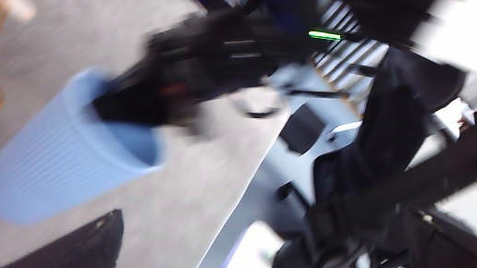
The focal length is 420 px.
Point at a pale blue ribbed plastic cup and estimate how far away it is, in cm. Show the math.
Position in the image: (69, 156)
Edges: (28, 122), (98, 195)
Apparent span = √((98 − 28)² + (195 − 122)²) = 101 px
True span ≈ 7.2 cm
Depth = focal length × true span ÷ apparent span = 420 × 7.2 ÷ 101 = 29.9 cm
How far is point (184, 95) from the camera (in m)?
0.297
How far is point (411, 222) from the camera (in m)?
0.128
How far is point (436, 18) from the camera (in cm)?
28.5
